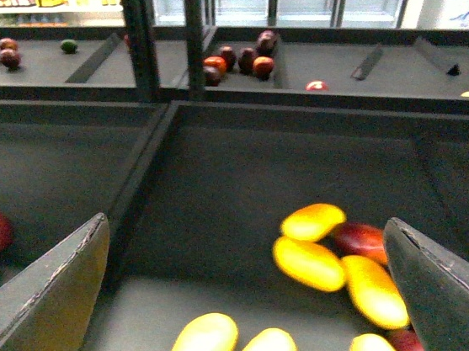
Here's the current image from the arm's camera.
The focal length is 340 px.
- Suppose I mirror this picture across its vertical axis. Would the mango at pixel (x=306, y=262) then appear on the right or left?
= left
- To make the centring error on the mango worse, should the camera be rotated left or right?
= left
